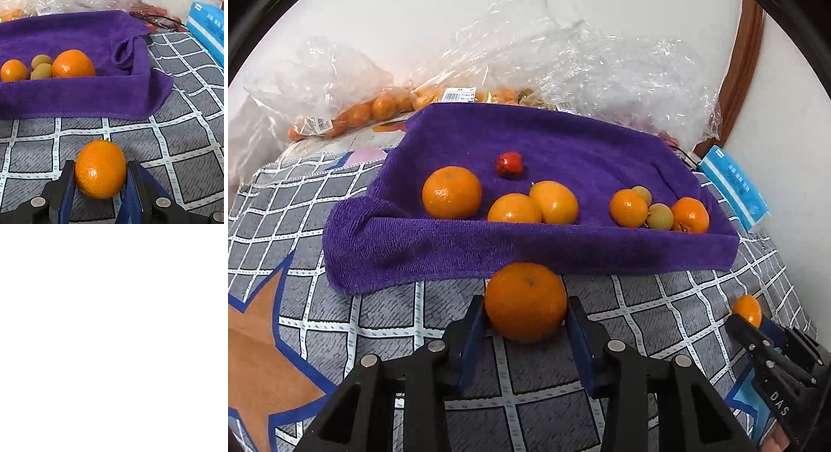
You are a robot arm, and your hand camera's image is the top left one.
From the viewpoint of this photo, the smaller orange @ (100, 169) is 10 cm away.
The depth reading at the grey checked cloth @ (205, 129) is 15 cm.
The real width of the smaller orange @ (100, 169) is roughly 3 cm.
